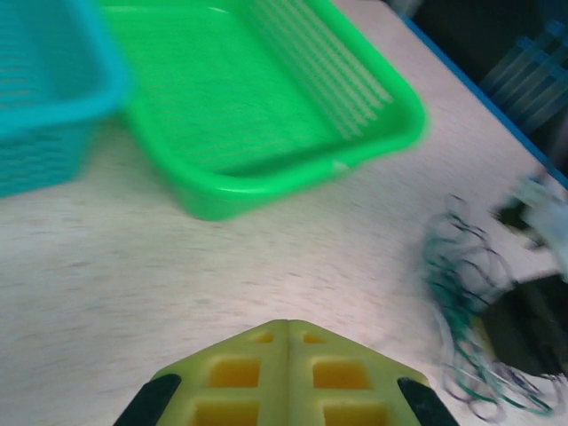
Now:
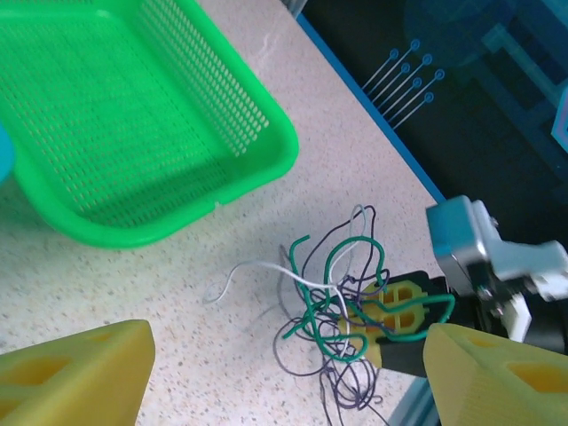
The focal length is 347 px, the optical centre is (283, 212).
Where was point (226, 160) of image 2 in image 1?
[337, 142]
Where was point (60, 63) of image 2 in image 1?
[178, 49]
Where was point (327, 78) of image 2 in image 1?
[441, 77]
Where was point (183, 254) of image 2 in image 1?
[288, 238]
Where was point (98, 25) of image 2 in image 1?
[214, 20]
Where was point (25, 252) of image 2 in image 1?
[128, 214]
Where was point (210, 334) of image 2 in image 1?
hidden
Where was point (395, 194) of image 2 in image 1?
hidden
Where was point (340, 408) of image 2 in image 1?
out of view
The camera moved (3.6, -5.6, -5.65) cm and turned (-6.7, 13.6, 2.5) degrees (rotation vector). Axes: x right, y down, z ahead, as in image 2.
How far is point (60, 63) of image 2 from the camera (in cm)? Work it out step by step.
In image 1: (178, 49)
Lens distortion: small
With the camera's turn undone = (178, 49) rotated by (6.7, -13.6, -2.5) degrees = (58, -20)
Shift in y = -20 − 63 = -83 px
Pixels from centre = -20 − 212 = -232 px
Depth = (focal length × move down − pixels from centre × move ahead) ÷ shift = (347 × (-5.6) − (-232) × (-5.65)) ÷ (-83) = (-1943.2 − 1310.8) ÷ (-83) = -3254 ÷ (-83) = 39.2 cm
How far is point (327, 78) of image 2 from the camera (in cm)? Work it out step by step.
In image 1: (441, 77)
Lens distortion: small
With the camera's turn undone = (441, 77) rotated by (6.7, -13.6, -2.5) degrees = (349, 35)
Shift in y = 35 − 78 = -43 px
Pixels from centre = 35 − 212 = -177 px
Depth = (focal length × move down − pixels from centre × move ahead) ÷ shift = (347 × (-5.6) − (-177) × (-5.65)) ÷ (-43) = (-1943.2 − 1000.05) ÷ (-43) = -2943.25 ÷ (-43) = 68.4 cm
